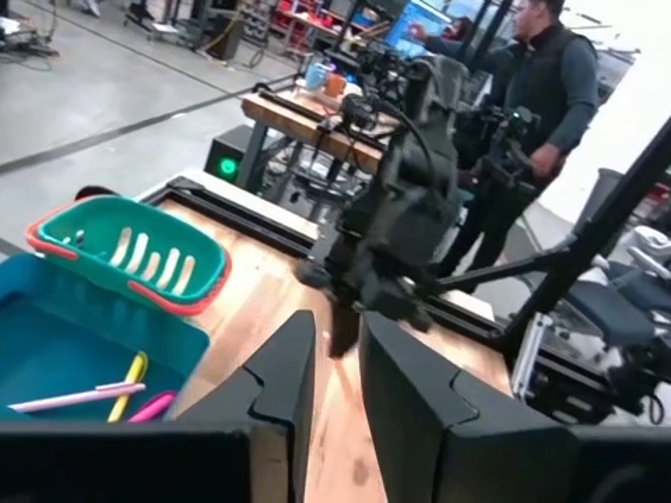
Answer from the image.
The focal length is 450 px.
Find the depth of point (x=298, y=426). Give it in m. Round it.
0.07 meters.
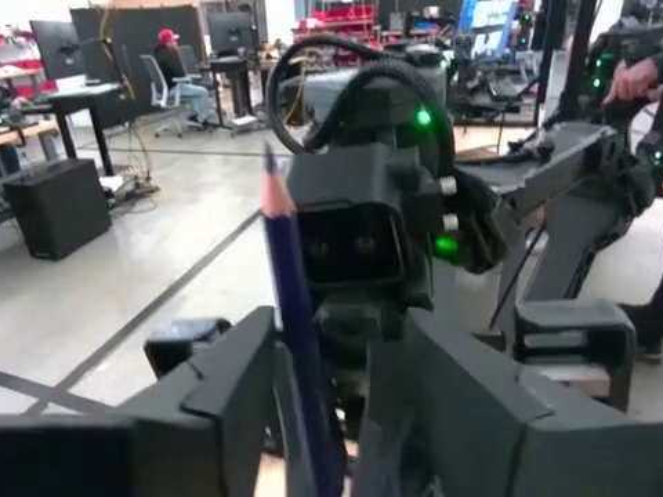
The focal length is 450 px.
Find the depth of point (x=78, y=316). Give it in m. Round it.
2.36 meters.
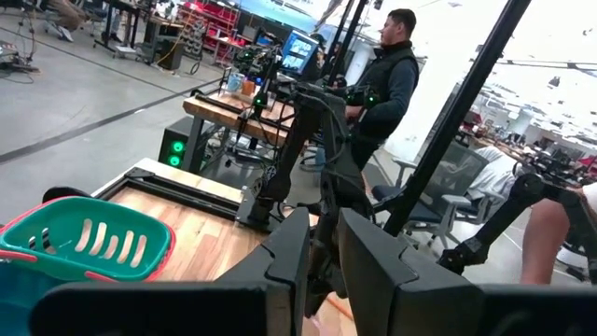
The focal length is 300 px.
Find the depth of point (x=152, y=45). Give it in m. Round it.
5.41 meters.
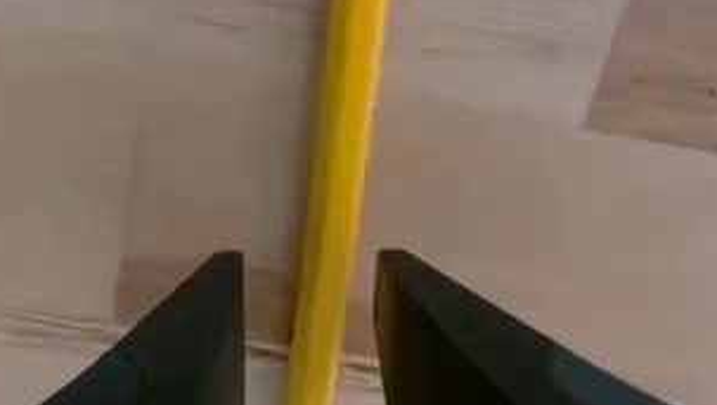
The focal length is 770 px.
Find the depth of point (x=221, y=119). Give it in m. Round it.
0.11 meters.
